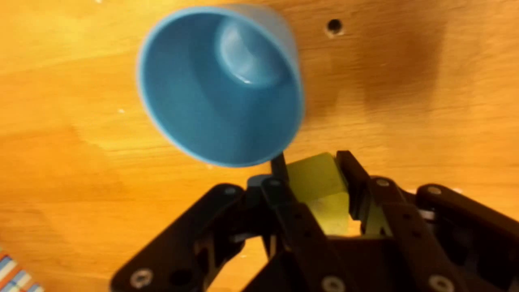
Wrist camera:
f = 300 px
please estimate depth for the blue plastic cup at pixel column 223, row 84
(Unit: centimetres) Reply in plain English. About 19.0 cm from the camera.
